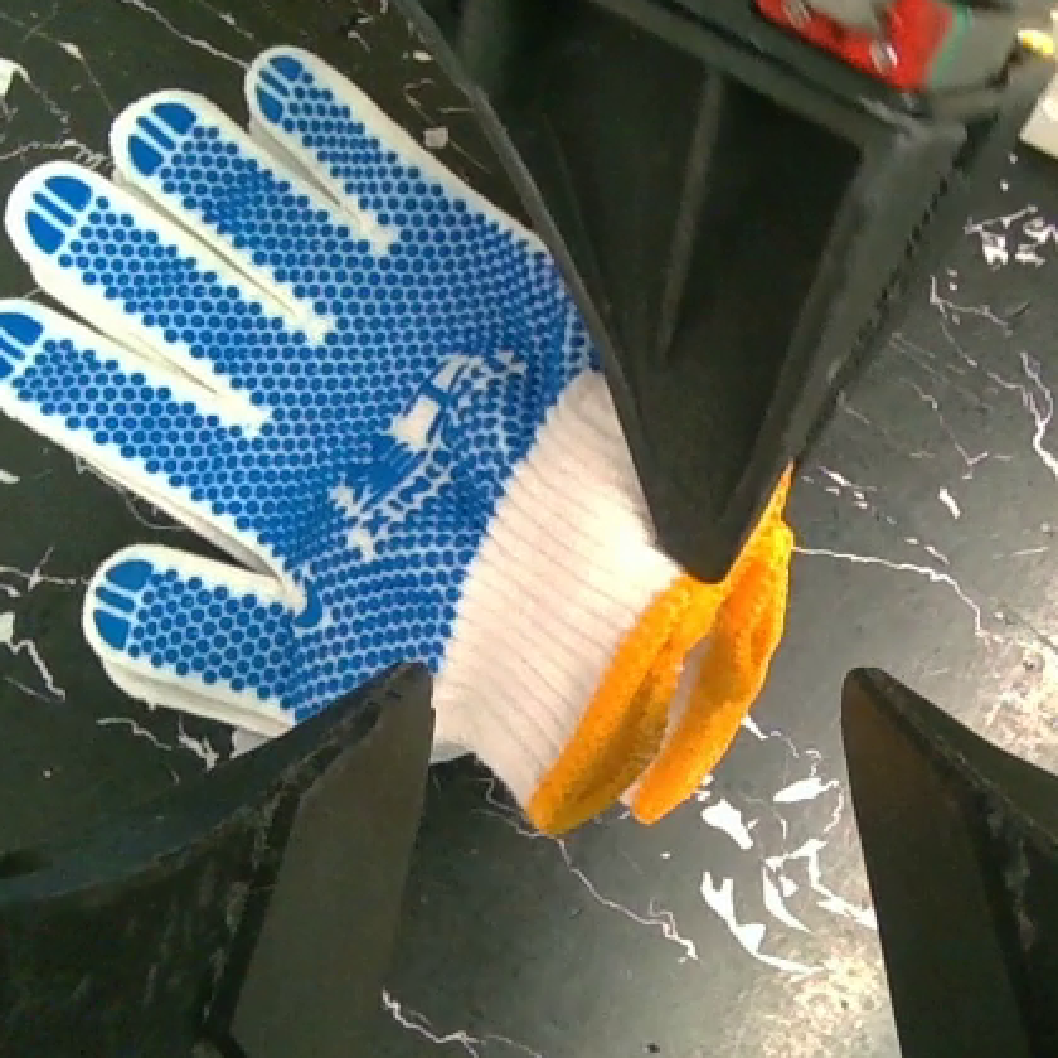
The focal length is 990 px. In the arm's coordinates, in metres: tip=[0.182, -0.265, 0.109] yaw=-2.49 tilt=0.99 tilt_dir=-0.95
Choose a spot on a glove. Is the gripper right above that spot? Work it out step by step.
Glove: at (326, 356)
Going straight down, the gripper lands at: (634, 689)
Error right in the image: about -0.075 m
Error up in the image: about 0.083 m
Image right, in the arm's axes = (cos(yaw), sin(yaw)) = (cos(-2.49), sin(-2.49)) = (-0.795, -0.606)
Image up, in the arm's axes = (-sin(yaw), cos(yaw)) = (0.606, -0.795)
Move = error right * image right + error up * image up = -0.075 * (-0.795, -0.606) + 0.083 * (0.606, -0.795) = (0.110, -0.021) m
New position = tip + move = (0.182, -0.265) + (0.110, -0.021) = (0.292, -0.286) m
Distance to move = sqrt(0.110^2 + (-0.021)^2) = 0.112 m
Lined up (within 0.02 m)? 0.112 >= 0.02, so no
